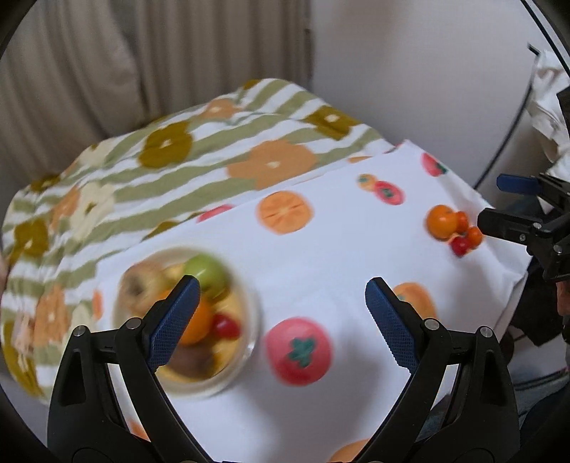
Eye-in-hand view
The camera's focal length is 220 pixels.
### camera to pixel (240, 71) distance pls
105.2 cm

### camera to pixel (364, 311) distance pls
24.0 cm

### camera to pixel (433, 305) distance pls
23.1 cm

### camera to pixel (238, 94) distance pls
103.5 cm

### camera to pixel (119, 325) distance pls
19.8 cm

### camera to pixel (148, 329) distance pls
6.4 cm

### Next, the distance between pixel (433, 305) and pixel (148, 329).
31.8 cm

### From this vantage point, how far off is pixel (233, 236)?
31.3 cm

